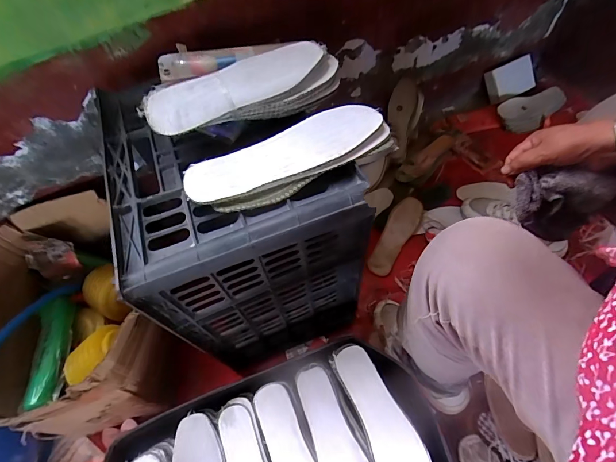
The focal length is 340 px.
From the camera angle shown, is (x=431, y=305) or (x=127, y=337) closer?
(x=431, y=305)

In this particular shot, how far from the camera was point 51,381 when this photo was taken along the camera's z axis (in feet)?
1.80

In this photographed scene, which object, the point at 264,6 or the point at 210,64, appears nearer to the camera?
the point at 210,64

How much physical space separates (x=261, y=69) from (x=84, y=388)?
1.629 feet

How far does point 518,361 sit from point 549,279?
3.10 inches

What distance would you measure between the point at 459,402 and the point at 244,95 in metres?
0.64

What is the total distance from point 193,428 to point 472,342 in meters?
0.43

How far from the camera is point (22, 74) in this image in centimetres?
51.1

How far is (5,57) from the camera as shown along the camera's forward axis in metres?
0.49

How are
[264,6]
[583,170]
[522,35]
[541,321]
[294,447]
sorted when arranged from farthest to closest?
[522,35] → [264,6] → [294,447] → [583,170] → [541,321]

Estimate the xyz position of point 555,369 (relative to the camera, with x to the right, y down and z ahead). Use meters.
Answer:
(0.209, 0.117, 0.284)

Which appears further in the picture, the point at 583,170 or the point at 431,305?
the point at 583,170

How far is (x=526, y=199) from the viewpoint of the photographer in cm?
44.6

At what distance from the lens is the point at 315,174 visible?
36.9cm

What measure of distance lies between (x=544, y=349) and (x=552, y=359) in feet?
0.03

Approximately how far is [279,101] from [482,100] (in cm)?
99.5

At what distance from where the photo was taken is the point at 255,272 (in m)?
0.41

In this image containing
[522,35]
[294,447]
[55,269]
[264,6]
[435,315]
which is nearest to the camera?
[435,315]

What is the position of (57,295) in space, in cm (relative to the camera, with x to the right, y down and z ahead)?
(-46.3, 11.8, 62.2)

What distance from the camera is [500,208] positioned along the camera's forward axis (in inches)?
32.00

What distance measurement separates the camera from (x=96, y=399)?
51.6 centimetres

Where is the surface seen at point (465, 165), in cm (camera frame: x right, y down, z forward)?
(44.5, -18.6, 95.2)

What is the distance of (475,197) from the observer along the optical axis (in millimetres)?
862
